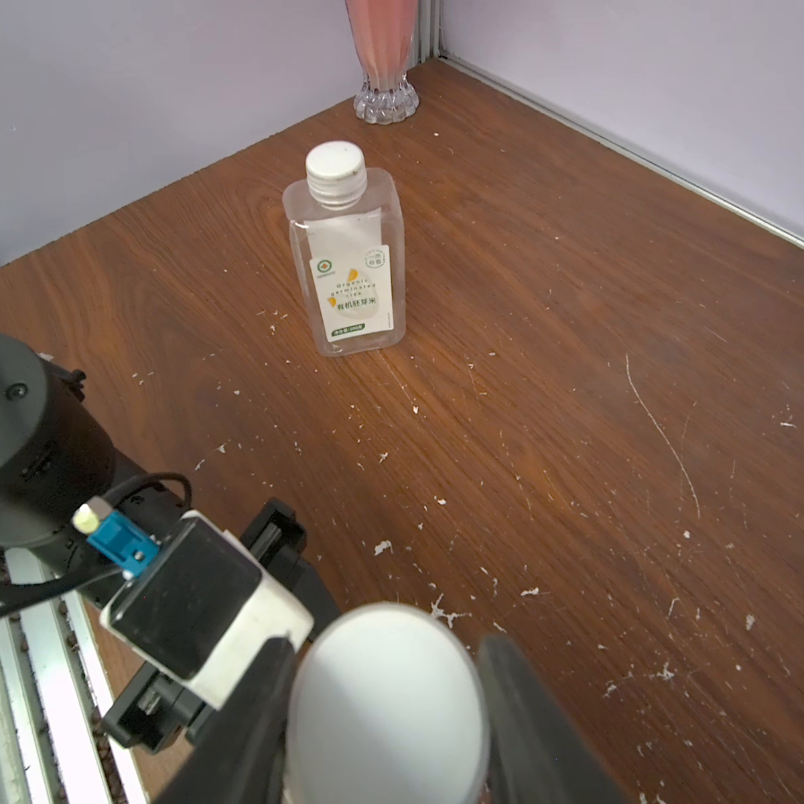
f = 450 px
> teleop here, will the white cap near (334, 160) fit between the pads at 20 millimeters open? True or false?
False.
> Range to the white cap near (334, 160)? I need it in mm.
Around 303 millimeters.
